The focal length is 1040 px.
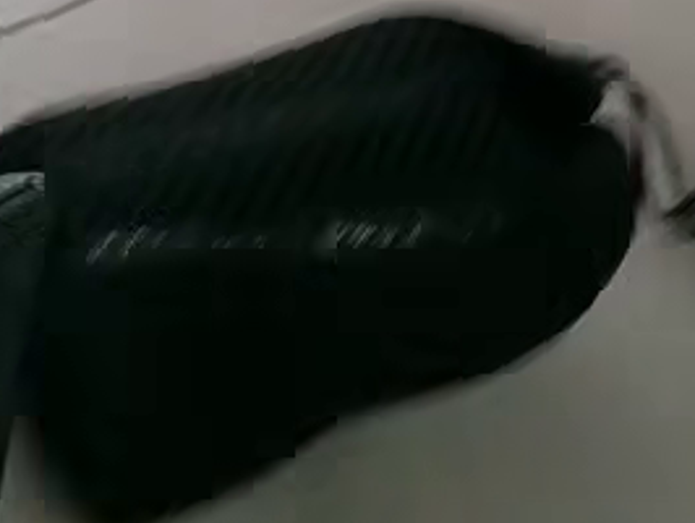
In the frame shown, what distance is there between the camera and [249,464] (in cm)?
17.2

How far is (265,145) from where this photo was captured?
0.494 ft

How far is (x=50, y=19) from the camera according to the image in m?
0.243

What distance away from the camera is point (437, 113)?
6.48 inches

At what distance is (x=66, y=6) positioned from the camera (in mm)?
248

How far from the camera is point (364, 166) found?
158 mm

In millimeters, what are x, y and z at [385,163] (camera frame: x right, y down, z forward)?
(6, -15, 160)

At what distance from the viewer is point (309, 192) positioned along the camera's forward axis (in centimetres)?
15.2

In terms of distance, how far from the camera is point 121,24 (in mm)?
250

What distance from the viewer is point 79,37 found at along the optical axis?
242 mm
